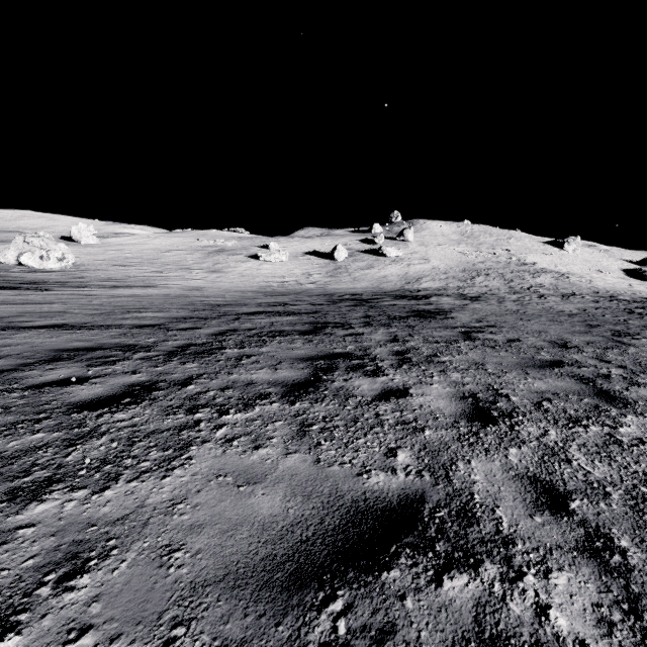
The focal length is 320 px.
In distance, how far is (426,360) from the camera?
593cm

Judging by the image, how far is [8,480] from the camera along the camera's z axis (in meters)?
2.18

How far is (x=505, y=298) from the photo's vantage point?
2280 centimetres

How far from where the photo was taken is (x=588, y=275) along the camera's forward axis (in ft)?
138

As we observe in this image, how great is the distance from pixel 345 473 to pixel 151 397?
8.07 ft

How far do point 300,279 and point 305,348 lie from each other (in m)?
28.7

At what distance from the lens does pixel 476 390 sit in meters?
4.41

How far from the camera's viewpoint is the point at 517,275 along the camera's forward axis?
120ft

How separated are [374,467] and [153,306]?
39.5 ft

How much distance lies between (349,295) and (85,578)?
21.3m

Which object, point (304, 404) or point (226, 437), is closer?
point (226, 437)

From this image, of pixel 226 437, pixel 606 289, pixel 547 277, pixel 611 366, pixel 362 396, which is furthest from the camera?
pixel 547 277

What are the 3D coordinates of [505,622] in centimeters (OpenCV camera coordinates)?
(81, 133, 144)

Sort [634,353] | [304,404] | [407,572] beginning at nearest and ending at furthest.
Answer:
[407,572] → [304,404] → [634,353]

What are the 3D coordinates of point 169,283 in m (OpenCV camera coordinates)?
(-12.23, -3.17, 25.67)

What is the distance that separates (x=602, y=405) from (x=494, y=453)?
235cm

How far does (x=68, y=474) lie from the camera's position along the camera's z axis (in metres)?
2.27

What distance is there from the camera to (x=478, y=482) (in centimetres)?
240

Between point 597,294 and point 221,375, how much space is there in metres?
32.9

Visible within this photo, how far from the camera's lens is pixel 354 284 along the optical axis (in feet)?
107

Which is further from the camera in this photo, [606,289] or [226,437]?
[606,289]

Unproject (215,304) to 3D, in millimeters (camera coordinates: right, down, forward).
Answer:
(-4652, -808, 13977)

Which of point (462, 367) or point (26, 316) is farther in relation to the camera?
point (26, 316)
